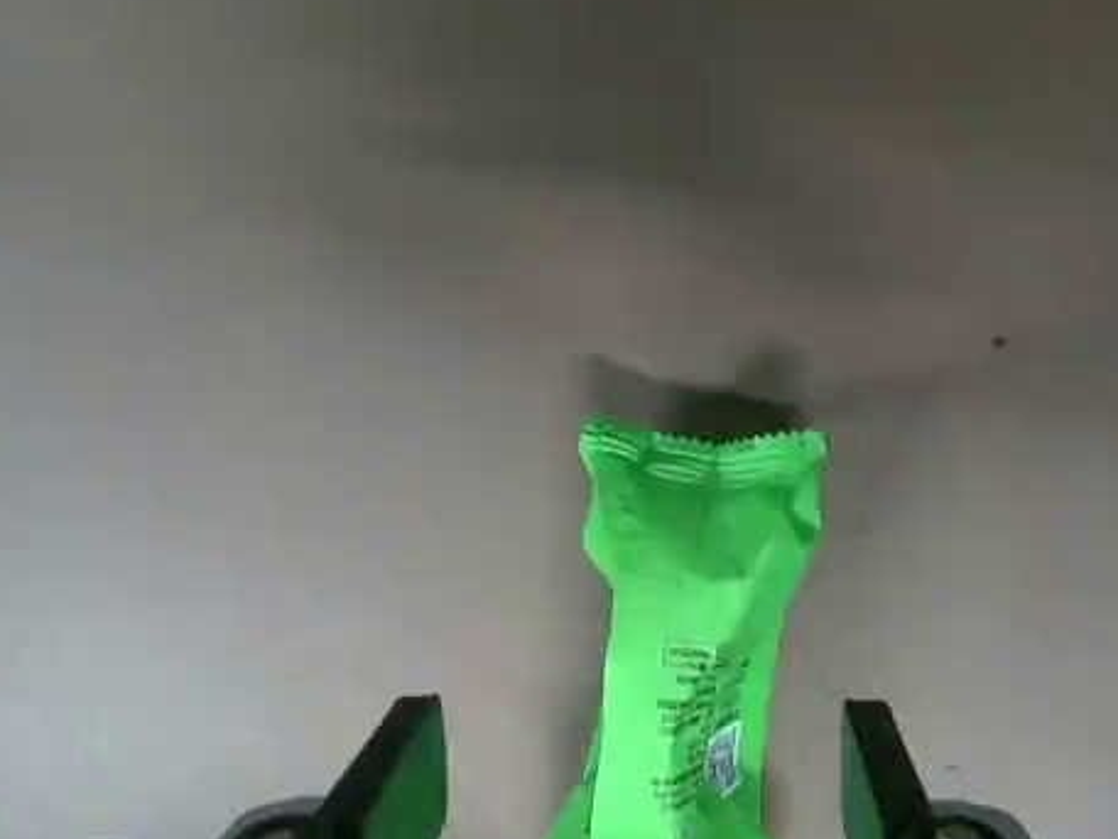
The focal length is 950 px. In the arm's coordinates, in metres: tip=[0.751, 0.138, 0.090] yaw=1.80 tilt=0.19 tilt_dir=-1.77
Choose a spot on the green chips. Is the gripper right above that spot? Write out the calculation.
Green chips: at (685, 675)
Where the gripper would land: (683, 670)
Offset right in the image ~ 0.000 m
Offset up in the image ~ -0.001 m
Image right, in the arm's axes = (cos(yaw), sin(yaw)) = (cos(1.80), sin(1.80)) = (-0.227, 0.974)
Image up, in the arm's axes = (-sin(yaw), cos(yaw)) = (-0.974, -0.227)
Move = offset right * image right + offset up * image up = 0.000 * (-0.227, 0.974) + (-0.001) * (-0.974, -0.227) = (0.001, 0.000) m
Goal = tip + move = (0.751, 0.138) + (0.001, 0.000) = (0.752, 0.138) m
Length of the move = sqrt(0.001**2 + 0.000**2) = 0.001 m
Lined up (within 0.02 m)? 0.001 < 0.02, so yes
